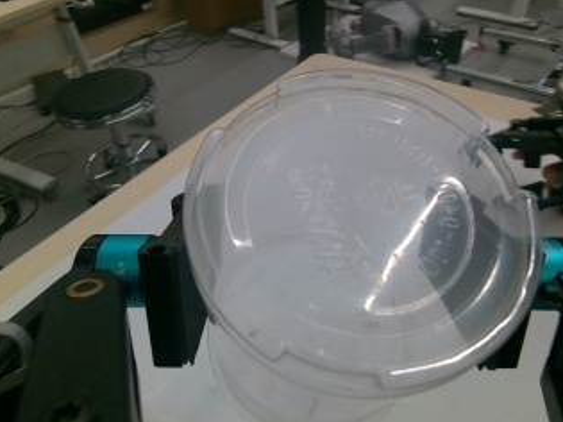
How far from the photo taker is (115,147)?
1491mm

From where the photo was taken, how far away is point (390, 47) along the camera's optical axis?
6.158 feet

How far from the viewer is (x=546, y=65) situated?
77.81 inches

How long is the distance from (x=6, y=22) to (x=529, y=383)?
1490mm

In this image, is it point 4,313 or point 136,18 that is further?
point 136,18

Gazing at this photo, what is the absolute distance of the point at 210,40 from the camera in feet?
8.155

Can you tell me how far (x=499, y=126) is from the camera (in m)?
0.603

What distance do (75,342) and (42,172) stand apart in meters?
1.817

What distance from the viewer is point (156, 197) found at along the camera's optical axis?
1.704ft

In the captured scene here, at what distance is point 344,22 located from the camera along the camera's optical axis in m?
2.350

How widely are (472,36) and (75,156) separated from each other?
2162 millimetres

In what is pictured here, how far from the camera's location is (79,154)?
1.670m

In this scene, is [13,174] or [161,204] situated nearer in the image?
[161,204]

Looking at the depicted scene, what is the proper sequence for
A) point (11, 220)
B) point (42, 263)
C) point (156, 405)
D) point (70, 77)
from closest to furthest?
point (156, 405) → point (42, 263) → point (11, 220) → point (70, 77)

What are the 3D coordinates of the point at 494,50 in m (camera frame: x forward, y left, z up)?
(2.124, -1.186, 0.893)

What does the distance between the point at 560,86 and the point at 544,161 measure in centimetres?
14.3

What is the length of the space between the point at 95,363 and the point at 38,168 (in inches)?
72.81

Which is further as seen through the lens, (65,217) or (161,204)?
(65,217)

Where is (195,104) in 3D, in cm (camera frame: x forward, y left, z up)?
(189.5, 41.9, 52.1)

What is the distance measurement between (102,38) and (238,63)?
0.885 meters

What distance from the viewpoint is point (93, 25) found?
231.6 centimetres

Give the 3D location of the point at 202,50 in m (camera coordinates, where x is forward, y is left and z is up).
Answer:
(2.367, 0.481, 0.981)

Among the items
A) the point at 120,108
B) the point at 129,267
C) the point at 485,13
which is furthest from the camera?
the point at 485,13
